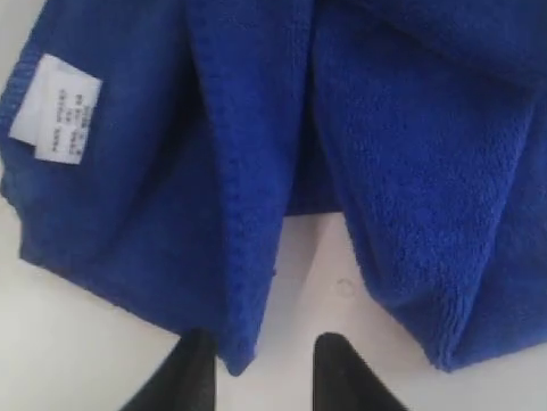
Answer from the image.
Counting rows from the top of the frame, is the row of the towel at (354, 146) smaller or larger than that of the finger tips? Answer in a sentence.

The row number is smaller for the towel at (354, 146).

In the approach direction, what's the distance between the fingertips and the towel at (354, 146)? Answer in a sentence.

Looking down the gripper's axis, the fingertips are behind the towel at (354, 146) by 53mm.

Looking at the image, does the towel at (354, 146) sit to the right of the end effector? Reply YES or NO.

YES.

